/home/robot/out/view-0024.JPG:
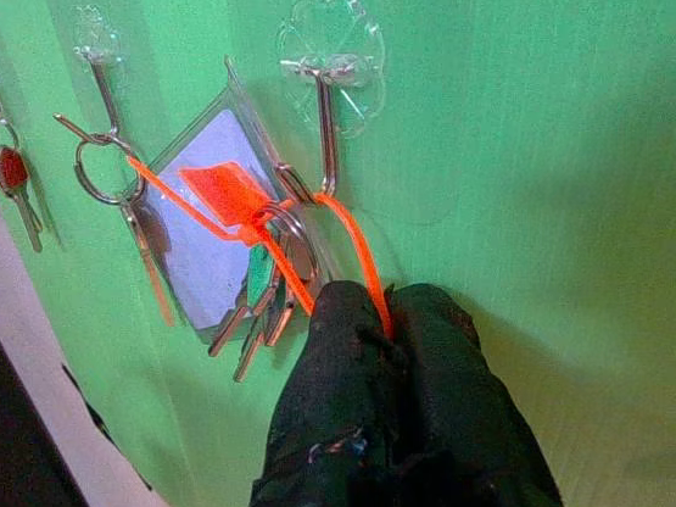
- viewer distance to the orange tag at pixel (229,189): 11.9 cm.
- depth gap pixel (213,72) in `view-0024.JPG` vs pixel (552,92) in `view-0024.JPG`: 4.3 cm.
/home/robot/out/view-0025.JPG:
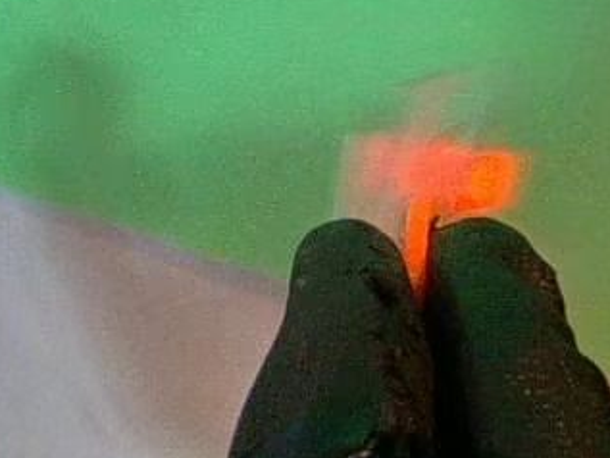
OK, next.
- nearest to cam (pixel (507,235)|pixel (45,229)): Pixel (507,235).
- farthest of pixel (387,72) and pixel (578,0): Pixel (387,72).
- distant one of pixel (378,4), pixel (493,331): Pixel (378,4).
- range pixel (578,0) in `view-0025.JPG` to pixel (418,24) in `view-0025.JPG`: 5.7 cm.
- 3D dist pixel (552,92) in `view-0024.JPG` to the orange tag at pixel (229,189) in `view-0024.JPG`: 7.4 cm.
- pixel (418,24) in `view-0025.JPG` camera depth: 27.5 cm.
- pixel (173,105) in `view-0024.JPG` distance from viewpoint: 13.3 cm.
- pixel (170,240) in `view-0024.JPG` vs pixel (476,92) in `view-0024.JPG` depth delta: 7.4 cm.
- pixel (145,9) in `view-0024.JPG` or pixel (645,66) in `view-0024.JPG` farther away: Pixel (145,9) in `view-0024.JPG`.
